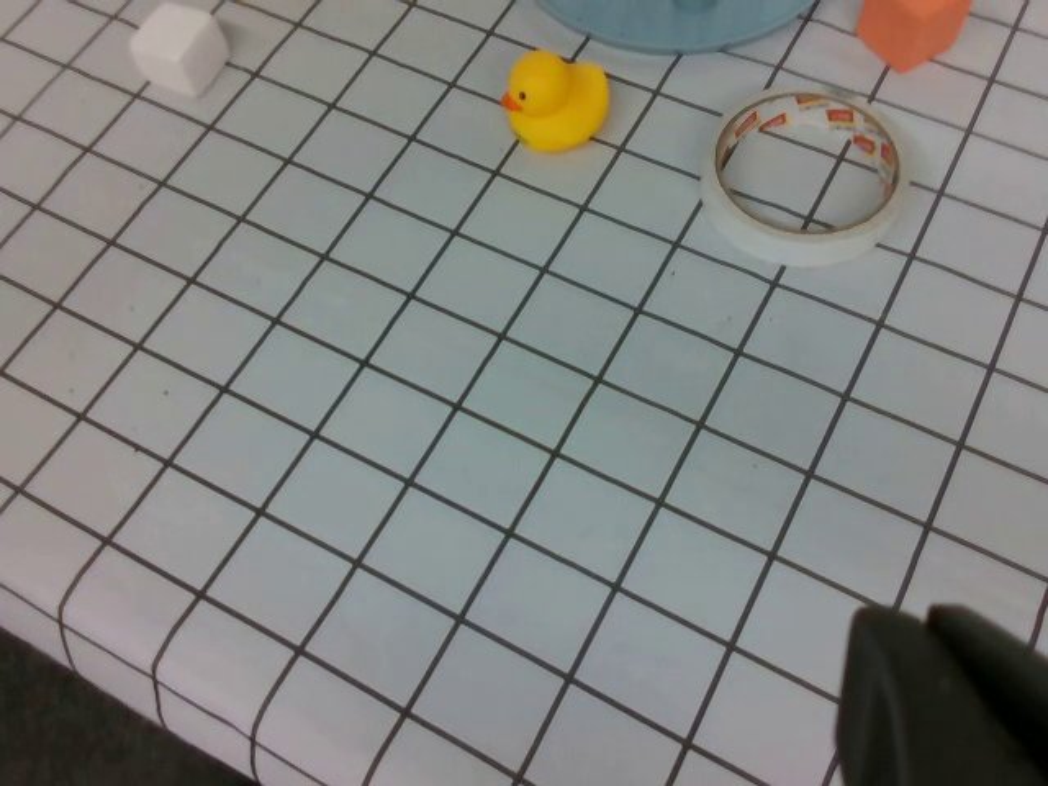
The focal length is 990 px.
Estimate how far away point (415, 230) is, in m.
0.476
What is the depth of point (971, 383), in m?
0.425
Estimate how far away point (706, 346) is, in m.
0.439
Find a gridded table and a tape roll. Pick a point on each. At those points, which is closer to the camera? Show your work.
Gridded table: at (411, 411), depth ≈ 43.2 cm
Tape roll: at (803, 172), depth ≈ 47.9 cm
Comparison: 43.2 < 47.9
Closer to the camera: gridded table
